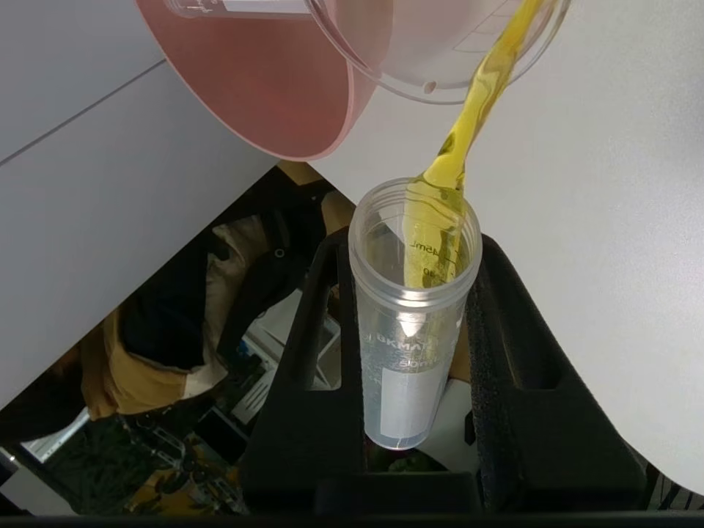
Q1. Distance of point (644,453) from camera < 8.3 inches?
A1. No

Q2. Estimate the distance between the camera and point (233,402).
A2. 107.2 inches

Q3. Which has the larger distance to the camera, point (136,219) or point (168,385)?
A3. Point (168,385)

Q4. Estimate depth: point (562,372).
A4. 3.1 inches

